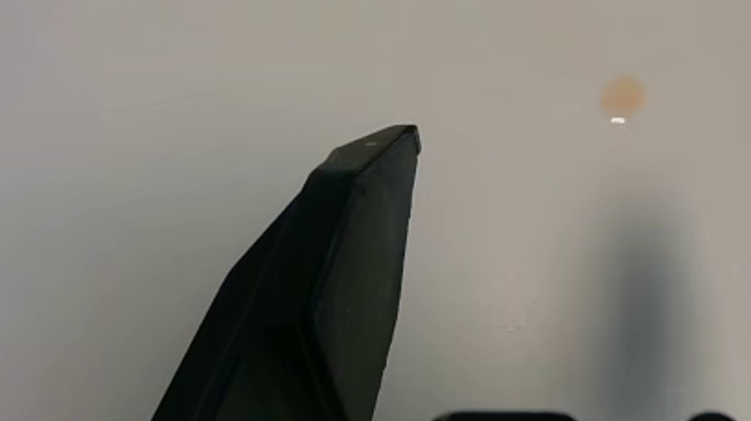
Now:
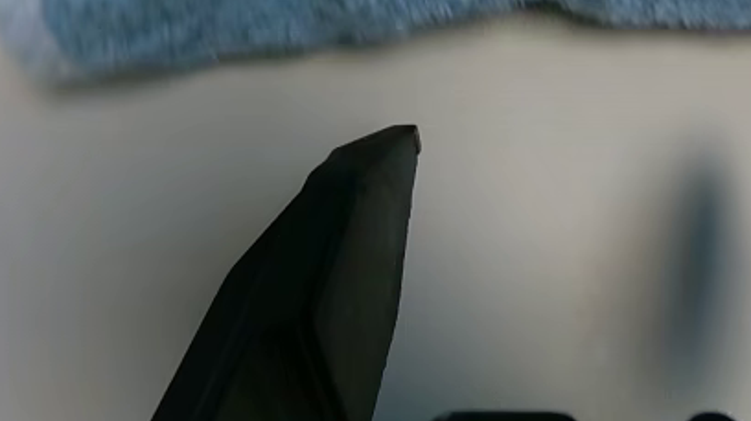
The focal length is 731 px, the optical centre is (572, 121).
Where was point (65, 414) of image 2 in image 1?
out of view
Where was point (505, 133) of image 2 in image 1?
[525, 338]
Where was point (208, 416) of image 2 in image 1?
on the gripper
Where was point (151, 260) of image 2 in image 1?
out of view
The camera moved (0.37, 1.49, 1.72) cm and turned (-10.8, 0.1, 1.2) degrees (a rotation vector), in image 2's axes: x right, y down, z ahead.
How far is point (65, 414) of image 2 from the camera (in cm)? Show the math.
In image 1: out of view, so can't triangulate
Depth ~ 12.1 cm
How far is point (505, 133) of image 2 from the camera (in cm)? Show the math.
In image 1: (525, 338)
Lens distortion: small
With the camera's turn undone = (525, 338) rotated by (10.8, -0.1, -1.2) degrees = (528, 195)
Parallax in y = 195 - 133 = 62 px
Pixels from centre = 195 - 121 = 74 px
Depth = (focal length * move down - pixels from centre * move ahead) / parallax = (731 * 1.49 - 74 * 1.72) / 62 = (1089.19 - 127.28) / 62 = 961.91 / 62 = 15.5 cm
